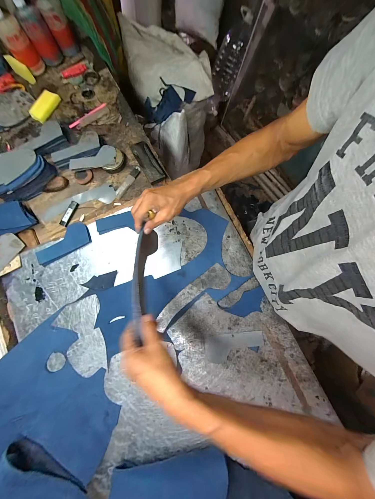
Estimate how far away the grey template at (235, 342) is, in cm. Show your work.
Endpoints: (205, 351), (263, 342)
Physical size ≈ 14.7 cm
Size in the image = √((263 − 205)² + (351 − 342)²) = 59 px
Focal length ≈ 180 px
Distance from the camera = focal length × physical size / size in the image = 180 × 14.7 / 59 = 44.8 cm
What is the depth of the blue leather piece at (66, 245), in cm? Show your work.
Endpoints: (36, 256), (88, 229)
Physical size ≈ 16.1 cm
Size in the image = √((88 − 36)² + (256 − 229)²) = 59 px
Distance from the camera = focal length × physical size / size in the image = 180 × 16.1 / 59 = 49.1 cm
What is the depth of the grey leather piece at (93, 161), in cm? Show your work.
Endpoints: (69, 164), (116, 153)
Physical size ≈ 14.7 cm
Size in the image = √((116 − 69)² + (164 − 153)²) = 48 px
Distance from the camera = focal length × physical size / size in the image = 180 × 14.7 / 48 = 55.1 cm
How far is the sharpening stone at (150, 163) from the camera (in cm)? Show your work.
Endpoints: (136, 143), (160, 182)
Physical size ≈ 14.5 cm
Size in the image = √((160 − 136)² + (182 − 143)²) = 46 px
Distance from the camera = focal length × physical size / size in the image = 180 × 14.5 / 46 = 56.7 cm
